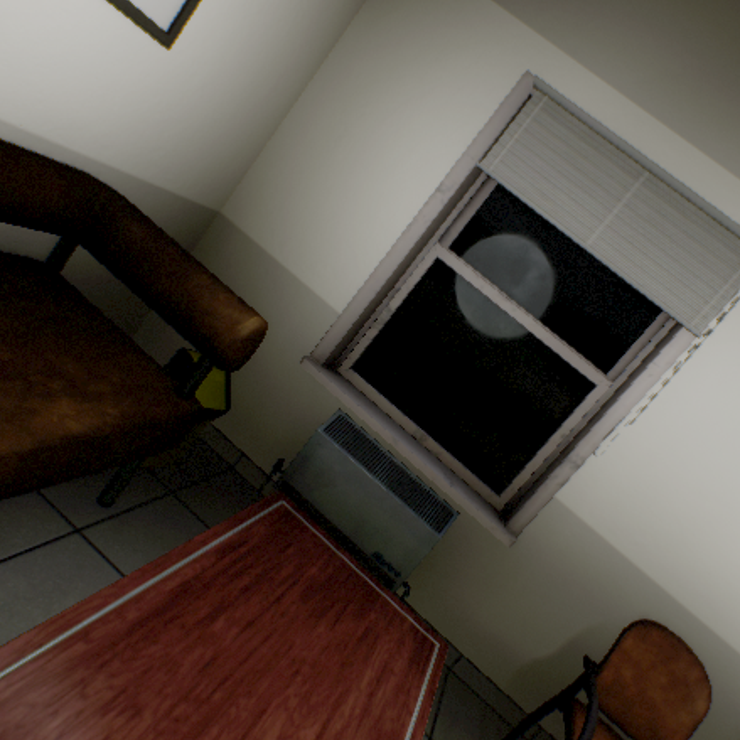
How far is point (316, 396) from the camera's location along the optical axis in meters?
2.82

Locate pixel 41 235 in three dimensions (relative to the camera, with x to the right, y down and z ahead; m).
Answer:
(-1.24, -0.52, 2.22)

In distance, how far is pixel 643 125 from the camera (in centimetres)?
229

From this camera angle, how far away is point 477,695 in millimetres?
2610

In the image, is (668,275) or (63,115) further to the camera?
(668,275)

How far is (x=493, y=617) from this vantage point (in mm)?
2591

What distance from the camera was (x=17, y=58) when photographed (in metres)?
1.72

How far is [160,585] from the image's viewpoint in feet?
4.31

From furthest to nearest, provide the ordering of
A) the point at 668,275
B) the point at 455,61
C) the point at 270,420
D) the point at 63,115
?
the point at 270,420 → the point at 455,61 → the point at 668,275 → the point at 63,115

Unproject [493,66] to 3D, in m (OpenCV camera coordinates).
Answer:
(0.59, -1.42, 2.48)

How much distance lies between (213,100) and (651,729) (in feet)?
10.5

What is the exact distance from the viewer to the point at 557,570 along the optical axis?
249 centimetres

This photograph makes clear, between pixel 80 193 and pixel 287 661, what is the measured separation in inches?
66.4

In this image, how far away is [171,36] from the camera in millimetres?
1995

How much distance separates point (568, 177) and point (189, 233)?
189 centimetres

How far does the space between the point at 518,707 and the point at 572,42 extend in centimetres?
314

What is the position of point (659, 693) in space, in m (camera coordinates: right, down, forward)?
(1.21, 1.35, 2.13)

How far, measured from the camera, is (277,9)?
7.51ft

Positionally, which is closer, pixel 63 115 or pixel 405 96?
pixel 63 115

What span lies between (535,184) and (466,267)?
1.66 feet

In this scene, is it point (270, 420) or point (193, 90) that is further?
point (270, 420)

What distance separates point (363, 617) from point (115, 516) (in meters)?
1.09

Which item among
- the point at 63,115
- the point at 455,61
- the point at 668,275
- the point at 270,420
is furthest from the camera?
the point at 270,420
